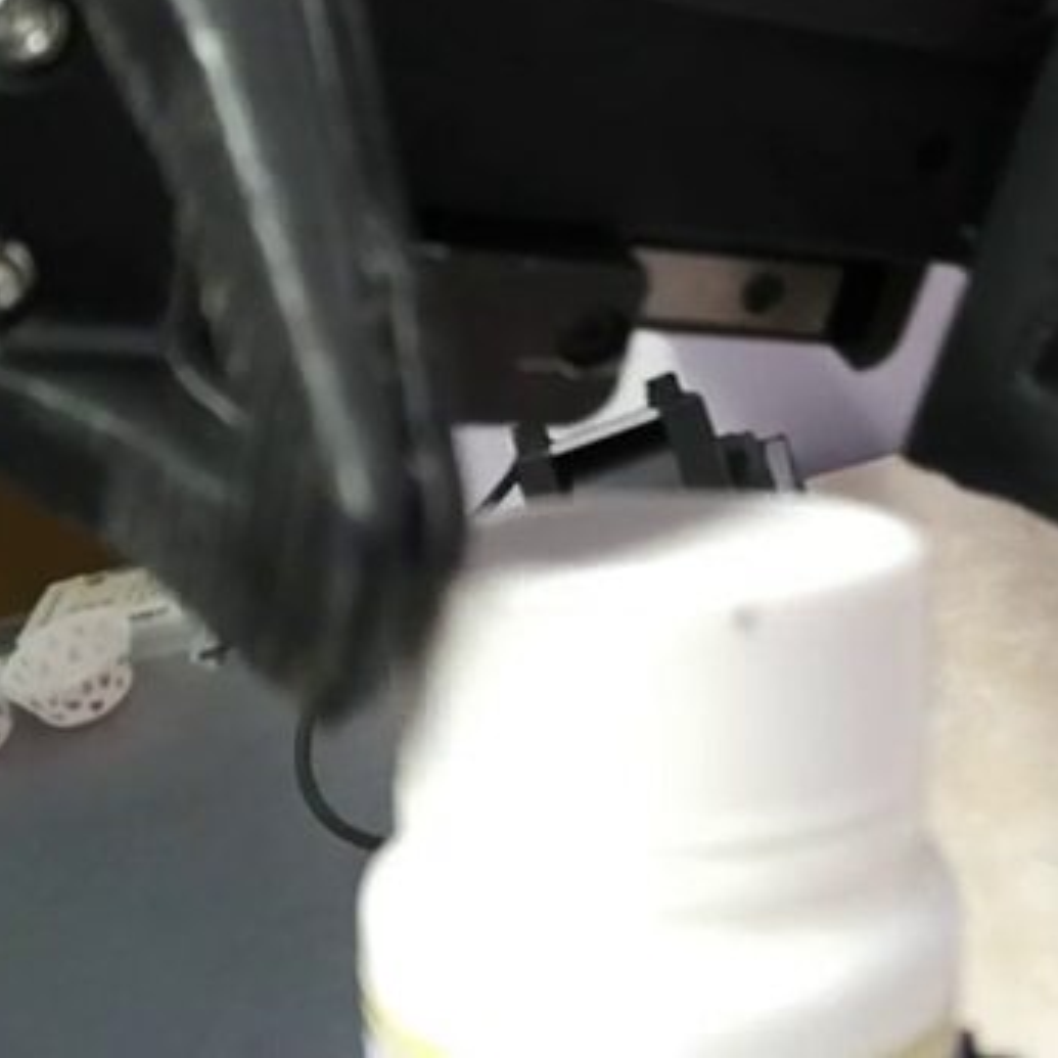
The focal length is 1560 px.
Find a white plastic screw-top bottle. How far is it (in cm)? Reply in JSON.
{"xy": [663, 851], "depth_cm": 6.7}
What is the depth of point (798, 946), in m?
0.069
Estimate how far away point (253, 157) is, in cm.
8.0
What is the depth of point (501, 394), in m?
0.157
